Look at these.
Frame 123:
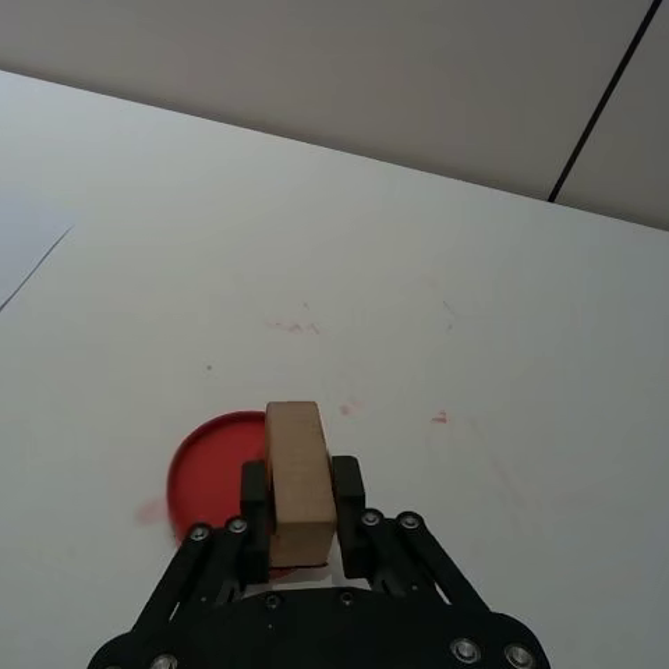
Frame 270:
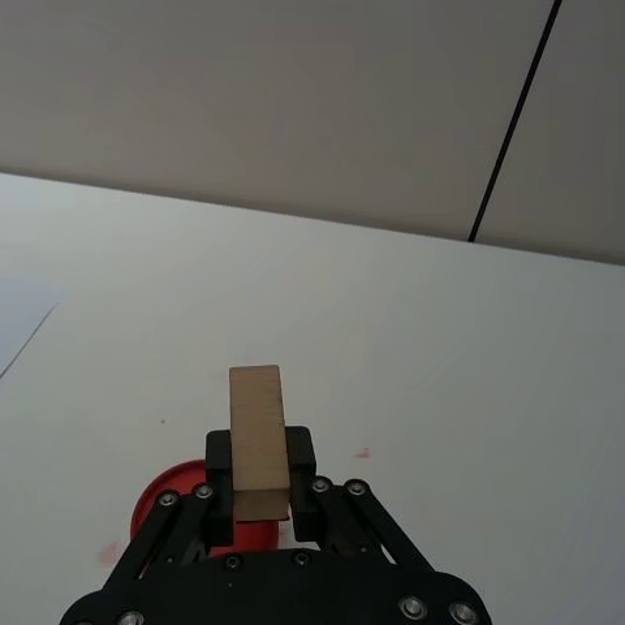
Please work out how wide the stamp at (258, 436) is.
~17 millimeters
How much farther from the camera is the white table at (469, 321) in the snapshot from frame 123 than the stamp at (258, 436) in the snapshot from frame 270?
127 millimeters
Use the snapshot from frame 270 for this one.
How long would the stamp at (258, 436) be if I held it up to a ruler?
~50 millimeters
